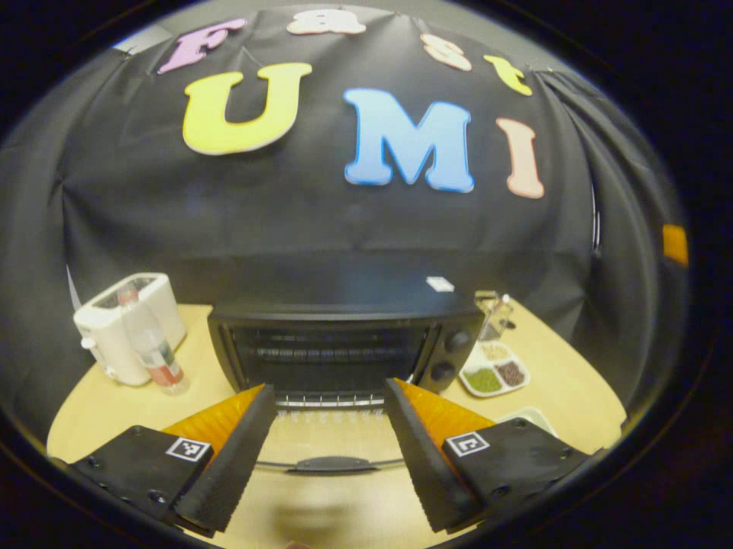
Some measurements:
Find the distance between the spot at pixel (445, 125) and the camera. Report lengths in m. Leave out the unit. 0.518
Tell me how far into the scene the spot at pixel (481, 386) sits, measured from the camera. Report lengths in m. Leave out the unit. 0.379
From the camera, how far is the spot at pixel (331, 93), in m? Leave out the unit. 0.439
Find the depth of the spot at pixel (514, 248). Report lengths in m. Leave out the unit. 0.717
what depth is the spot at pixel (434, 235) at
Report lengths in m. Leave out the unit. 0.640
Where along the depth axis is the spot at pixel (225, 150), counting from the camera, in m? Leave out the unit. 0.428
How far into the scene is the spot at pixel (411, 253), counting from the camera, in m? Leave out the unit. 0.648
